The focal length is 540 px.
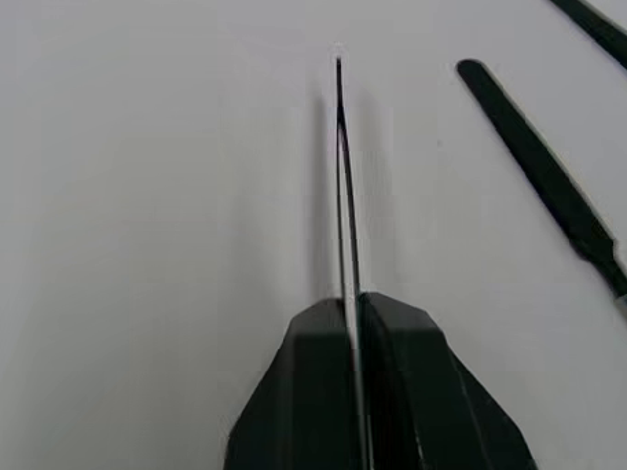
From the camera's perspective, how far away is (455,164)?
13.8 cm

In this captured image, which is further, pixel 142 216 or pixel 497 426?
pixel 142 216

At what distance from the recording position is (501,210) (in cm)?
13.0

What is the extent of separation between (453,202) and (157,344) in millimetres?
75

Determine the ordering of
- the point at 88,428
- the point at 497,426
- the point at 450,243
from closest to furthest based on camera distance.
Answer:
the point at 497,426, the point at 88,428, the point at 450,243

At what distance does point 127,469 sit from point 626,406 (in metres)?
0.10

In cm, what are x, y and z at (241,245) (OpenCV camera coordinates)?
(-1.6, 0.2, 12.2)

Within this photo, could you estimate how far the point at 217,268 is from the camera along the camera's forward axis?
4.67 inches

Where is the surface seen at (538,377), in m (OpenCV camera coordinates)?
(0.044, 0.028, 0.106)

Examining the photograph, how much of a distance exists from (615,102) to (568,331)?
78mm

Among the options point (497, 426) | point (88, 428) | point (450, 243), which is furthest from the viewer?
point (450, 243)

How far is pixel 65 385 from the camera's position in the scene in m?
0.10

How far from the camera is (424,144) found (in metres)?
0.14

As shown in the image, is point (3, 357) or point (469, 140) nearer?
point (3, 357)

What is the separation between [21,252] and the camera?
120 mm

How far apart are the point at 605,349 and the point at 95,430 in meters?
0.10

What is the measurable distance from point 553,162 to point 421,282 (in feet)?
0.17

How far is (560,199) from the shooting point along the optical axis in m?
0.13

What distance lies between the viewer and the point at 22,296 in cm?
11.4

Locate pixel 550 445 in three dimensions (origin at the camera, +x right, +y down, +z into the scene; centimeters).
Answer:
(4.4, 3.9, 9.8)

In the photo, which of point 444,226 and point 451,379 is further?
point 444,226

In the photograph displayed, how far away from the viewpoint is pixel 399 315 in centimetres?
8.3

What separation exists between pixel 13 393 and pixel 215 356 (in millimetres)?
39
